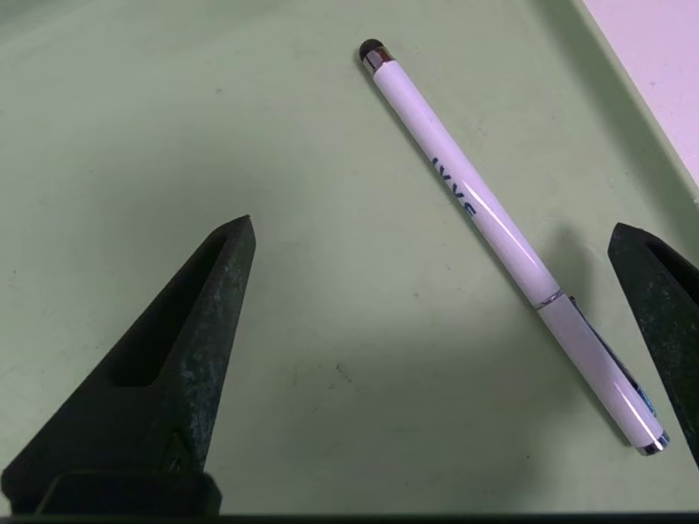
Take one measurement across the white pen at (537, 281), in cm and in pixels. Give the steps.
True size: about 13.8 cm
Edge pixels: (363, 43), (661, 450)
Size in pixels = sqrt((661 - 363)^2 + (450 - 43)^2) = 504 px
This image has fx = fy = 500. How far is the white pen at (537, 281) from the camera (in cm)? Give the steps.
Distance = focal length * true size / size in pixels = 500 * 13.8 / 504 = 13.7 cm
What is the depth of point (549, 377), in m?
0.14
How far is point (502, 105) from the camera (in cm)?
14.7
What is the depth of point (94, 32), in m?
0.16
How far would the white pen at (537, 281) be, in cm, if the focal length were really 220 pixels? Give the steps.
Distance = focal length * true size / size in pixels = 220 * 13.8 / 504 = 6.0 cm
